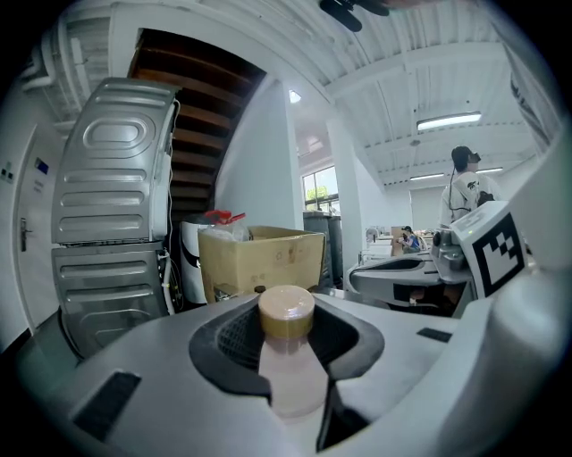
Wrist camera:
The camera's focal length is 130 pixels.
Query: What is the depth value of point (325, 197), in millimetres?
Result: 4271
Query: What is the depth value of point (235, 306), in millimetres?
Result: 66
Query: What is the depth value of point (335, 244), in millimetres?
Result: 1676
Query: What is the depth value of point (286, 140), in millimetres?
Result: 970
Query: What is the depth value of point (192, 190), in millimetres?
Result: 1743
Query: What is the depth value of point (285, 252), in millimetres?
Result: 524
